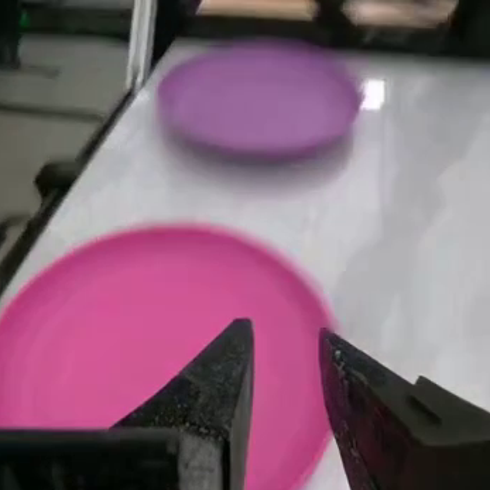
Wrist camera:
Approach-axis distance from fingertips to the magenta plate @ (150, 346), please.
Close to 142 millimeters.
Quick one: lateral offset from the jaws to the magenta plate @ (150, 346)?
About 61 millimeters left.
